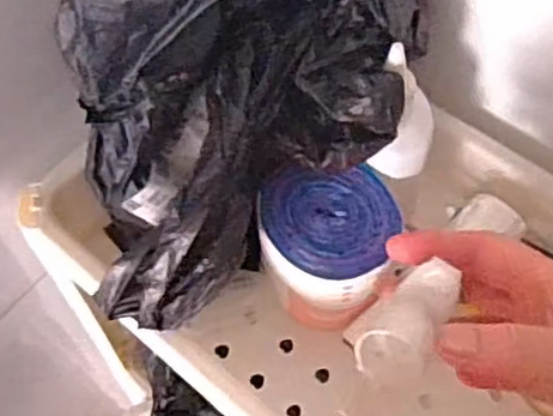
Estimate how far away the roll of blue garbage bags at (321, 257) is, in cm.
46.7
